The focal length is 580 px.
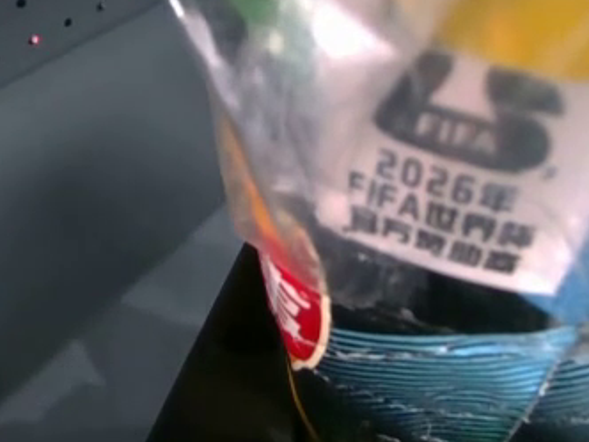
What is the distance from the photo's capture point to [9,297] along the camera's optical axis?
255mm

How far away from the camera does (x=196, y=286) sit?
0.872ft

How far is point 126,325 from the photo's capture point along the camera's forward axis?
25.2 centimetres

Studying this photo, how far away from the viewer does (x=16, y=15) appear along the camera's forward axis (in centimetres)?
32.7

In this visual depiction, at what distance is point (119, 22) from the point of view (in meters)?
0.383

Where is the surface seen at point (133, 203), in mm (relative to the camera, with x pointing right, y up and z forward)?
(-78, 9, 294)

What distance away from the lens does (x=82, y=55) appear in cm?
36.3

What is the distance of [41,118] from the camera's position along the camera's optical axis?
12.83 inches

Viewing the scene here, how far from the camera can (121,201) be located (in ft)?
0.964

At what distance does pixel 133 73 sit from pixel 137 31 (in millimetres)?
44

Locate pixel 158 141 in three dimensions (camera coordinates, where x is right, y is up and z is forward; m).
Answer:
(-0.073, 0.044, 0.325)

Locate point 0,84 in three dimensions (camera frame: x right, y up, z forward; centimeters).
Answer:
(-16.6, 7.8, 34.3)

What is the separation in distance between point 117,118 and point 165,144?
1.32 inches

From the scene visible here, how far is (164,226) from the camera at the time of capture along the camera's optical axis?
0.941ft

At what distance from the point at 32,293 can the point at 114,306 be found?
0.113ft

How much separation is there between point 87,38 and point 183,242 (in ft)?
0.558
